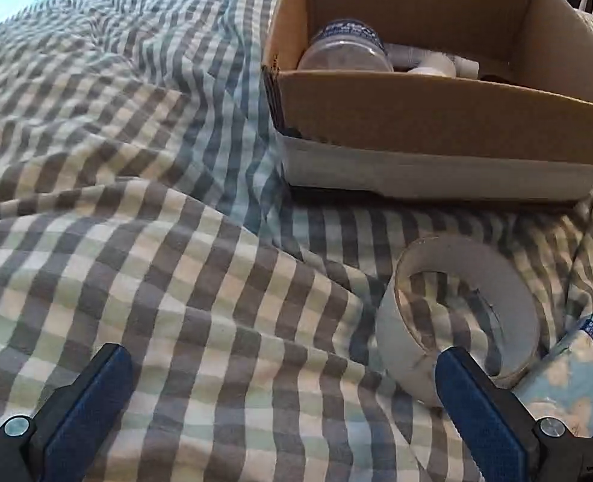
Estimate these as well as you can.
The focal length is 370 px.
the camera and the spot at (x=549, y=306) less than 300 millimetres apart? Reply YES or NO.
YES.
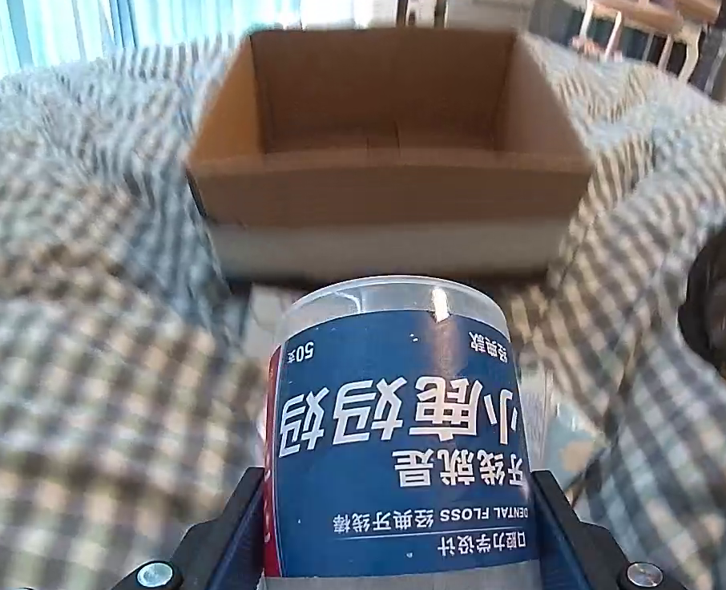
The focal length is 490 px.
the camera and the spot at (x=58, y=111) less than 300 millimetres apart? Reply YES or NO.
NO.
